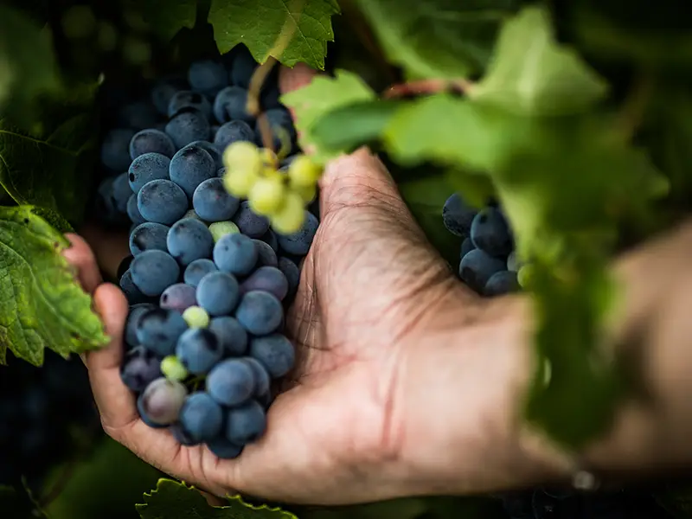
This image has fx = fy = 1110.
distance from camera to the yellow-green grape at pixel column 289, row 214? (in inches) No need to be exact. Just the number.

12

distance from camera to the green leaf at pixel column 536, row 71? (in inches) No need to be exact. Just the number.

10

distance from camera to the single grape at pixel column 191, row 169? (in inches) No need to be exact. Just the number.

14

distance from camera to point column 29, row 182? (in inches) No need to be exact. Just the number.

15

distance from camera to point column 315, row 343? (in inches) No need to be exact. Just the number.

14

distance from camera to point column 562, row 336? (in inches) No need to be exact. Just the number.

10

